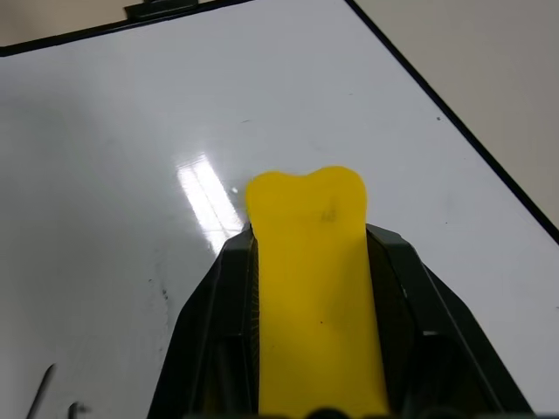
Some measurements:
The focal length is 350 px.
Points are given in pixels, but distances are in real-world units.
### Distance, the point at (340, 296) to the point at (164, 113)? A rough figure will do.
Approximately 9 centimeters.

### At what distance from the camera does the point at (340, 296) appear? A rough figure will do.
Approximately 8 centimeters.

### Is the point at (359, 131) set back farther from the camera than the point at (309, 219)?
Yes.

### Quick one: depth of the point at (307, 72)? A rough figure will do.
Approximately 14 centimeters.

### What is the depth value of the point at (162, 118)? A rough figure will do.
Approximately 12 centimeters.

